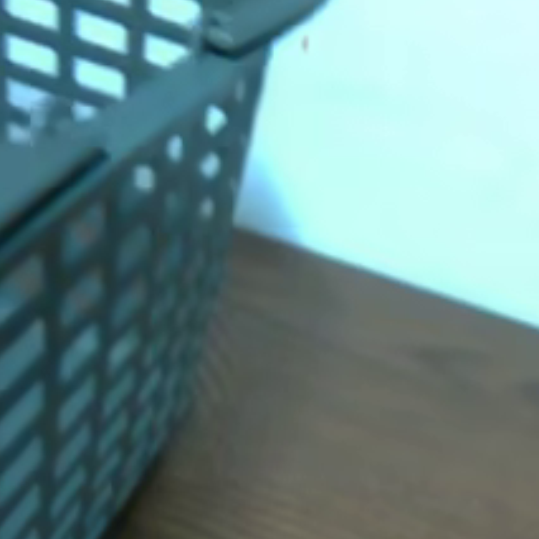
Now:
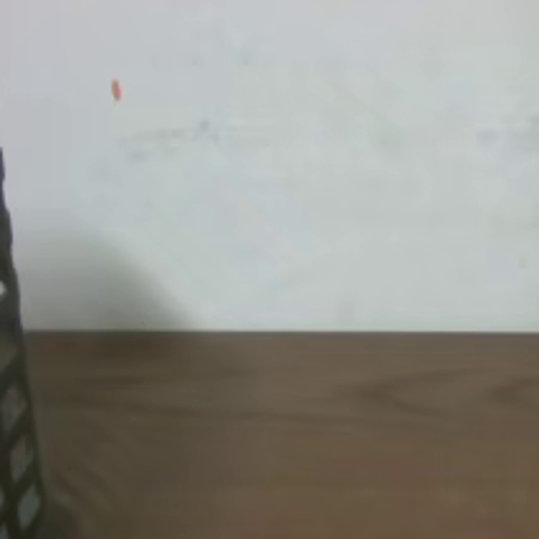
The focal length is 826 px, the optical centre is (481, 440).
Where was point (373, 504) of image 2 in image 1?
[409, 458]
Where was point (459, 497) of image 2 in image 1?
[473, 472]
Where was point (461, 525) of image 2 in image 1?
[468, 496]
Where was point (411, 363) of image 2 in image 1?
[469, 337]
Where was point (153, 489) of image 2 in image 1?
[251, 392]
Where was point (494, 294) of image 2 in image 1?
out of view
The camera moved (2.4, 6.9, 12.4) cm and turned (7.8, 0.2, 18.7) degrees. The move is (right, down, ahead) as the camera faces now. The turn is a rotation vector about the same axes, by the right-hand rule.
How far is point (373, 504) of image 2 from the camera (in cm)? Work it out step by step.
Match in image 1: (409, 458)
Lens distortion: small
Corrected for the turn = (409, 458) rotated by (-7.8, -0.2, -18.7) degrees = (433, 593)
Disparity in y = 593 - 504 = 89 px
Pixels from centre = 593 - 440 = 153 px
Depth = (focal length · move down - pixels from centre · move ahead) / disparity = (826 · 6.9 - 153 · 12.4) / 89 = (5699.4 - 1897.2) / 89 = 3802.2 / 89 = 42.7 cm
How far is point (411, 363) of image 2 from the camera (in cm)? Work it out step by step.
Match in image 1: (469, 337)
Lens distortion: small
Corrected for the turn = (469, 337) rotated by (-7.8, -0.2, -18.7) degrees = (452, 458)
Disparity in y = 458 - 363 = 95 px
Pixels from centre = 458 - 440 = 18 px
Depth = (focal length · move down - pixels from centre · move ahead) / disparity = (826 · 6.9 - 18 · 12.4) / 95 = (5699.4 - 223.2) / 95 = 5476.2 / 95 = 57.6 cm
